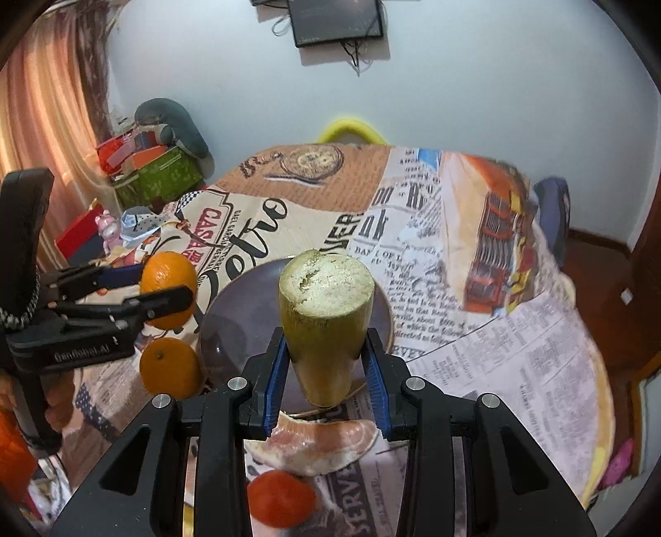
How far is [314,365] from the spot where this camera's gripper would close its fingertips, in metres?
0.030

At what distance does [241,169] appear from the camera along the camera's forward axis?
1.626 ft

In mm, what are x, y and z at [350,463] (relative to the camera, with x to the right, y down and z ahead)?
(22, 148, 159)

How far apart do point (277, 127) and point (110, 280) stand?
50.68 inches

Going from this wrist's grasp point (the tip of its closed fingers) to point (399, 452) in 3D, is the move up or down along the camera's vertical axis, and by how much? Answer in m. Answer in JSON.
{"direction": "down", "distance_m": 0.105}

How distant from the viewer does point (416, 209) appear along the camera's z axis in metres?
0.359

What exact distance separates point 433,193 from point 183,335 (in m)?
0.411

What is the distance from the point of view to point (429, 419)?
5.8 cm

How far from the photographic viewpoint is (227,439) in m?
0.053

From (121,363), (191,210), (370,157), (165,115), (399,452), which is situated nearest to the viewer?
(399,452)

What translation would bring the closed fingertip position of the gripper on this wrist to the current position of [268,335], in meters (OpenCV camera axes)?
(-0.057, 0.026, 0.123)

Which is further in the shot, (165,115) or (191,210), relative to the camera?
(165,115)

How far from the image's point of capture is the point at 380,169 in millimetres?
456

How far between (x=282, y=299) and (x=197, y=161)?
1.732 metres

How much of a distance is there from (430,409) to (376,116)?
1.252m

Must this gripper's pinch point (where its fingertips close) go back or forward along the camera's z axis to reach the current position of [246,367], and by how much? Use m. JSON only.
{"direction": "back", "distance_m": 0.042}

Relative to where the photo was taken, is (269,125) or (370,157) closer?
(370,157)

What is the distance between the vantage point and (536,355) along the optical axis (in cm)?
17.7

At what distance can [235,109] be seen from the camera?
1141 millimetres

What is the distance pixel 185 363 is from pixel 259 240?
0.219 meters

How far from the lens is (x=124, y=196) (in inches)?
46.68

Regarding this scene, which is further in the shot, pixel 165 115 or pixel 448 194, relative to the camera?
pixel 165 115

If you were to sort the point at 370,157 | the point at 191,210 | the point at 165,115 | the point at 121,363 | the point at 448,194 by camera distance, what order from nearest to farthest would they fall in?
1. the point at 121,363
2. the point at 448,194
3. the point at 191,210
4. the point at 370,157
5. the point at 165,115

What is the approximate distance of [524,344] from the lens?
0.190 m

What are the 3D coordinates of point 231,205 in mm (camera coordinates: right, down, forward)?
(-174, -129, 450)

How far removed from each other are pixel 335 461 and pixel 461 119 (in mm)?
1283

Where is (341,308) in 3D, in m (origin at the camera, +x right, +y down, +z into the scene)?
(0.006, 0.011, 0.082)
